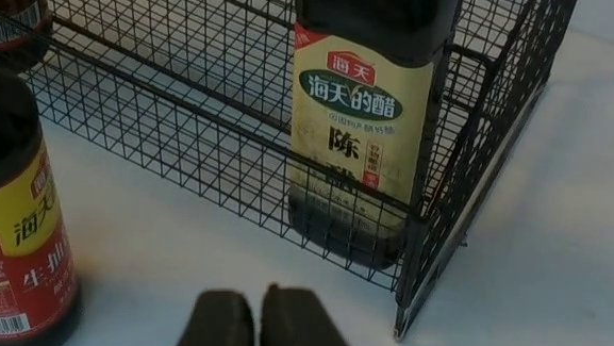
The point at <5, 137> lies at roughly 404 millimeters from the camera.
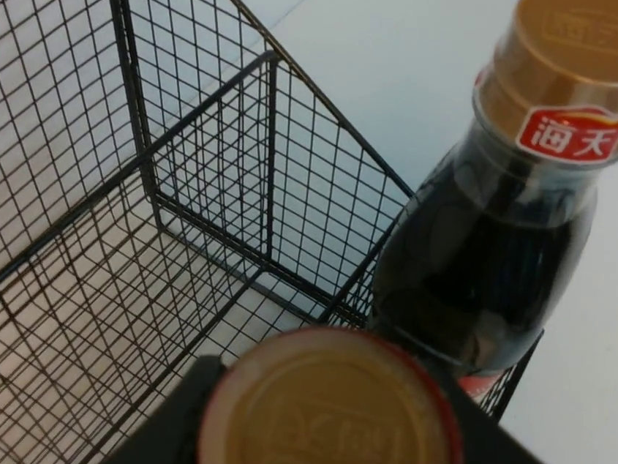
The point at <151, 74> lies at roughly 464 millimeters from the camera.
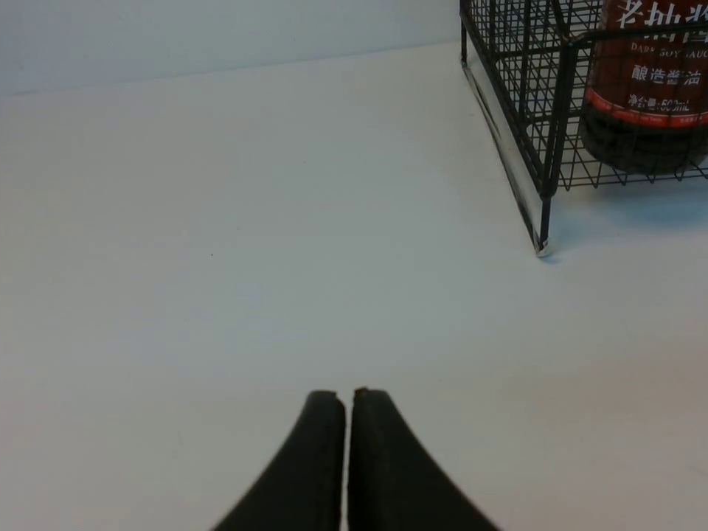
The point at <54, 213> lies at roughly 415 millimeters from the camera.
